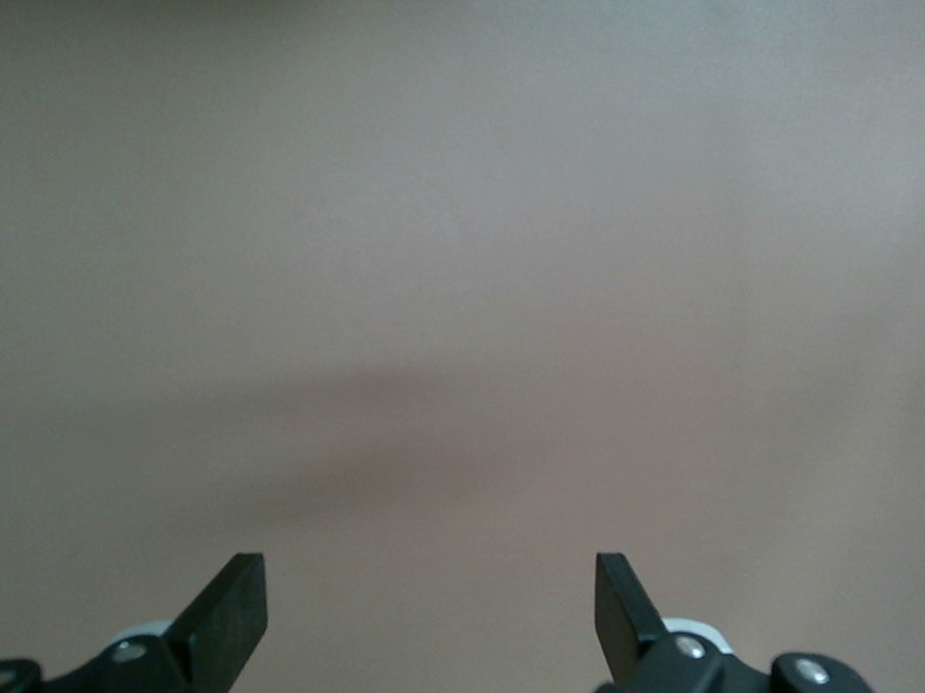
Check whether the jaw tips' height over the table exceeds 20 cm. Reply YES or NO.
YES

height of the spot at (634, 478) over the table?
Its height is 0.0 cm.

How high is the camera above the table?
It's 49.1 cm up.

